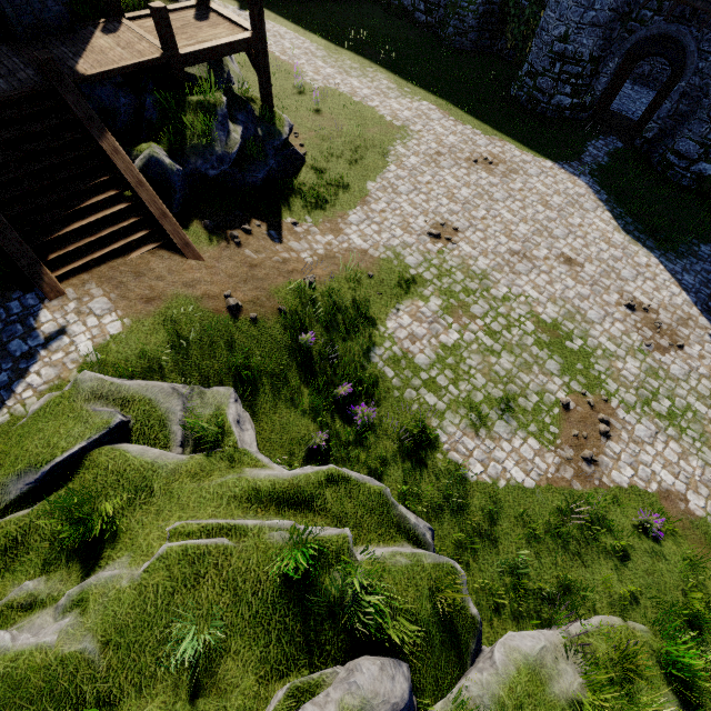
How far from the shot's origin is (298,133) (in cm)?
1555

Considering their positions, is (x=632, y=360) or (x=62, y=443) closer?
(x=62, y=443)

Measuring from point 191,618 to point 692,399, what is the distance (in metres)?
13.4

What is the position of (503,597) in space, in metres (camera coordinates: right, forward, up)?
(3.10, 7.42, -5.04)

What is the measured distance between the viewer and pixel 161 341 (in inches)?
312

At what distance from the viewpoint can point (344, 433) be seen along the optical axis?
892cm

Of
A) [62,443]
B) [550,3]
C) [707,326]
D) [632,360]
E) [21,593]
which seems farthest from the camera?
[550,3]

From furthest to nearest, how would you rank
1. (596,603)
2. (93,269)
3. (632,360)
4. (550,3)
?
(550,3), (632,360), (93,269), (596,603)

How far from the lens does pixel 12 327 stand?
24.6 ft

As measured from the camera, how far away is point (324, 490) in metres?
6.47

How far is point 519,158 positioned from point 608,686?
58.9 ft

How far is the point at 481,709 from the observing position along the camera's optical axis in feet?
17.9

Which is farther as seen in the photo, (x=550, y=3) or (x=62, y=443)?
(x=550, y=3)

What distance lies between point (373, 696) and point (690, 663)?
6.74m

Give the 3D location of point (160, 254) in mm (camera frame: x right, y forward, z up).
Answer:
(-4957, 9039, 2556)

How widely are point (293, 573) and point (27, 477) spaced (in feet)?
14.8

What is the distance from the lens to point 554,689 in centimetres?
580

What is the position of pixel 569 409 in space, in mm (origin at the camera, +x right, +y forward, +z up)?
(5898, 9805, -1486)

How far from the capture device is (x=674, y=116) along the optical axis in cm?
1638

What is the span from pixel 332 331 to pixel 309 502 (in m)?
5.14

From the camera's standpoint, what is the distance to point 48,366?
7.12 meters

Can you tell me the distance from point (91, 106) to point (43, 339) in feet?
22.1
